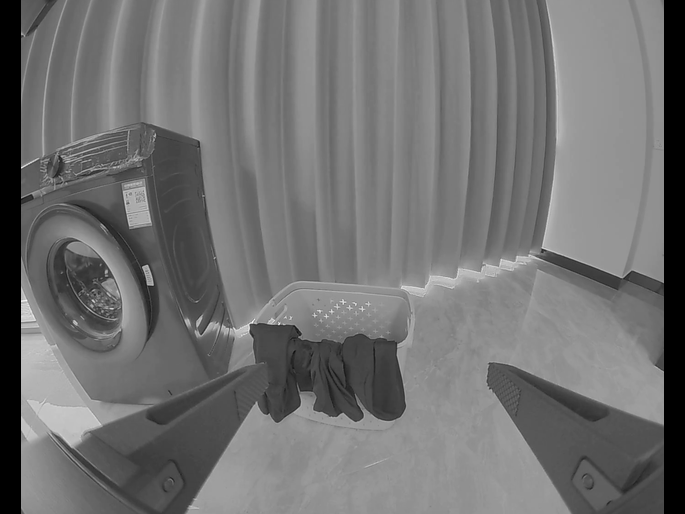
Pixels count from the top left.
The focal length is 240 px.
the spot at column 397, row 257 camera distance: 1.21m.
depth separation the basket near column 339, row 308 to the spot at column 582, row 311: 0.14m.
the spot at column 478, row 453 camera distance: 0.47m.
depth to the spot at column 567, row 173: 1.24m.
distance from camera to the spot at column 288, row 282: 1.15m.
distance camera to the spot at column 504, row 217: 1.32m.
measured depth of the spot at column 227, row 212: 0.95m.
